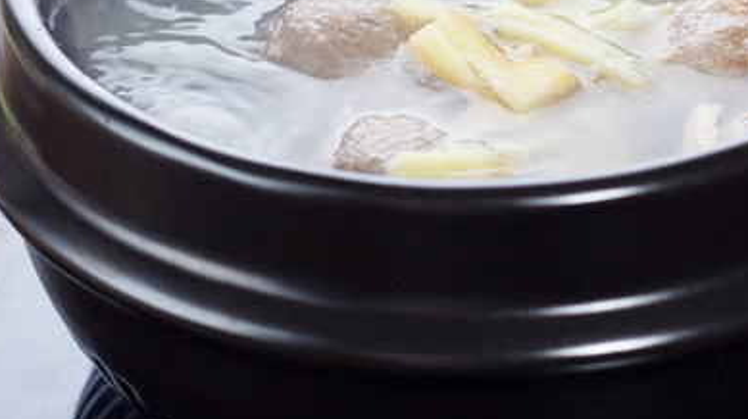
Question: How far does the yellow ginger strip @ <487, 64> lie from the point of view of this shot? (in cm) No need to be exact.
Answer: 45cm.

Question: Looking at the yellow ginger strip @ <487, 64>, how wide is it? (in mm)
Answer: 10mm.

